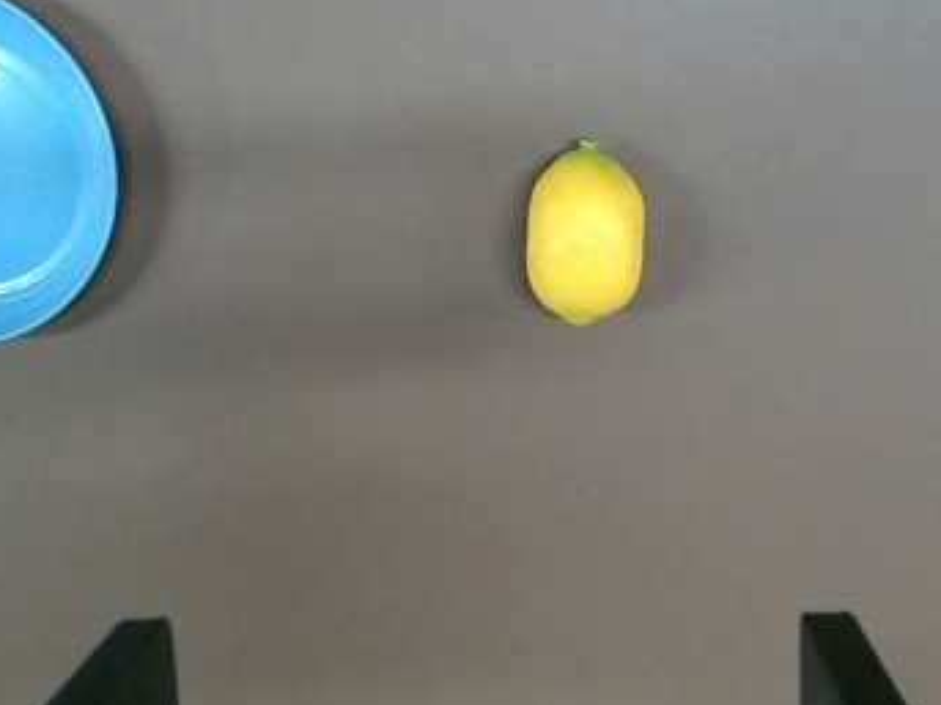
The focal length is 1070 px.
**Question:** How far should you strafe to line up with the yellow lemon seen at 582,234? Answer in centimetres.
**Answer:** right: 2.5 cm

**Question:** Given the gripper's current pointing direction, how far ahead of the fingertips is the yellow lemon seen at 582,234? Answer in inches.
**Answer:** approximately 13.9 in

